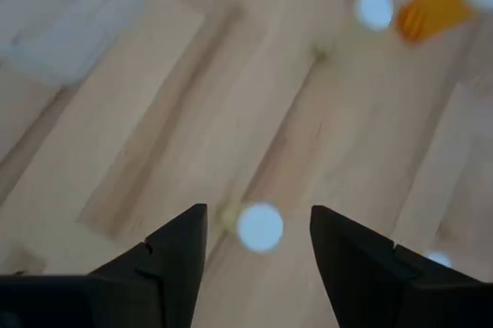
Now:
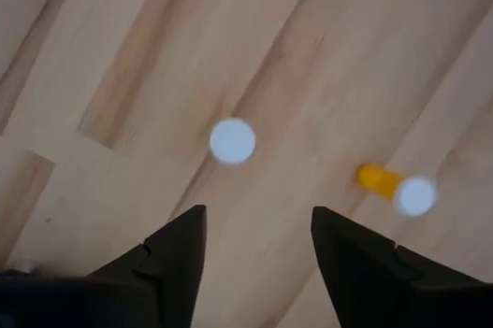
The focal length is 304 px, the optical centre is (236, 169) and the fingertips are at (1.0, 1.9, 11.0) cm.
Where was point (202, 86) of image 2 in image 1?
[213, 172]
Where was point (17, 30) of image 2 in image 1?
[23, 119]
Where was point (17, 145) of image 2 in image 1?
[4, 238]
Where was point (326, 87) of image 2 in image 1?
[326, 171]
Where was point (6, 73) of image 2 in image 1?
[3, 162]
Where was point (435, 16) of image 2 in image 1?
[409, 107]
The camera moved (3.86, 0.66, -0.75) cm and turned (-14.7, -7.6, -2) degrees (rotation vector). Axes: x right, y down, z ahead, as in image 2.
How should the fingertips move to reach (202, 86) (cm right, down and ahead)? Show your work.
Match in image 1: (213, 172)
Lens distortion: small
With the camera's turn undone = (213, 172) rotated by (14.7, 7.6, 2) degrees = (255, 92)
Parallax in x = 255 - 202 = 53 px
Pixels from centre = 255 - 236 = 19 px
Depth = (focal length * move right - pixels from centre * move ahead) / parallax = (304 * 3.86 - 19 * (-0.75)) / 53 = (1173.44 - (-14.25)) / 53 = 1187.69 / 53 = 22.4 cm
Right of the camera = (x - centre x) * depth / focal length = (202 - 236) * 22.4 / 304 = -2.5 cm
Down from the camera = (y - centre y) * depth / focal length = (86 - 169) * 22.4 / 304 = -6.1 cm
Offset = (right, down, depth) - fingertips = (-2.5, -6.1, 22.4) - (1.0, 1.9, 11.0) = (-3.5, -8.0, 11.4) cm
Between the fingers? no
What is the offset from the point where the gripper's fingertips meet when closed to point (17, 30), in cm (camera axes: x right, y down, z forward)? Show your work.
Match in image 1: (23, 119)
Lens distortion: small
With the camera's turn undone = (23, 119) rotated by (14.7, 7.6, 2) degrees = (68, 34)
Parallax in x = 68 - 17 = 51 px
Pixels from centre = 68 - 236 = -168 px
Depth = (focal length * move right - pixels from centre * move ahead) / parallax = (304 * 3.86 - (-168) * (-0.75)) / 51 = (1173.44 - 126) / 51 = 1047.44 / 51 = 20.5 cm
Right of the camera: about -15.0 cm
Down from the camera: about -9.5 cm
Offset = (right, down, depth) - fingertips = (-15.0, -9.5, 20.5) - (1.0, 1.9, 11.0) = (-16.0, -11.4, 9.5) cm
Between the fingers? no
